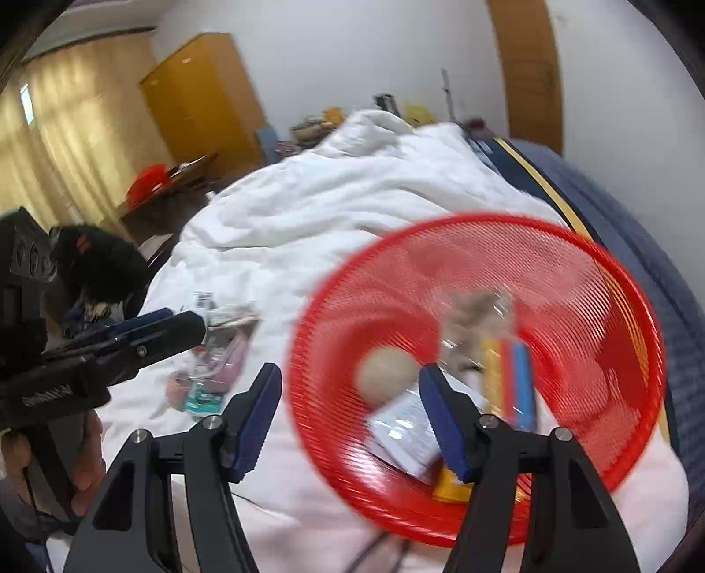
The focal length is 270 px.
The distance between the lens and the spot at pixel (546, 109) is 114.9 cm.
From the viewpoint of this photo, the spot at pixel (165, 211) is 176.6 cm away.
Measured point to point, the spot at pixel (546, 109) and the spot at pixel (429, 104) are 104.4 cm apart.
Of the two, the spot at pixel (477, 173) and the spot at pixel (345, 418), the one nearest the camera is the spot at pixel (345, 418).
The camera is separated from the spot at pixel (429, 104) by 186.4 cm.
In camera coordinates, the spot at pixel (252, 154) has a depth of 194.6 cm.
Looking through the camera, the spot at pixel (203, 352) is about 34.9 cm away.
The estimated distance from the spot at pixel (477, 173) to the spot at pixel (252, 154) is 197.3 cm.
